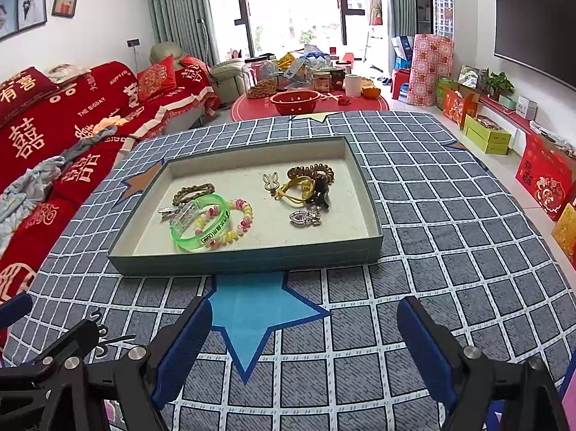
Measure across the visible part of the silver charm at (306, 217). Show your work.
Real size ≈ 3.3 cm
Edge pixels: (290, 219), (320, 217)
Size in pixels = √((320 - 290)² + (219 - 217)²) = 30 px
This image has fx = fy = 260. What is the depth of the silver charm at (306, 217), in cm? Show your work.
Distance = focal length × real size / size in pixels = 260 × 3.3 / 30 = 28.6 cm
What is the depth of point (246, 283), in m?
0.233
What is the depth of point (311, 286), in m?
0.225
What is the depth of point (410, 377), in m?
0.156
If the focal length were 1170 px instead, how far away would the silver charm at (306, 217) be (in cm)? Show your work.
Distance = focal length × real size / size in pixels = 1170 × 3.3 / 30 = 128.7 cm
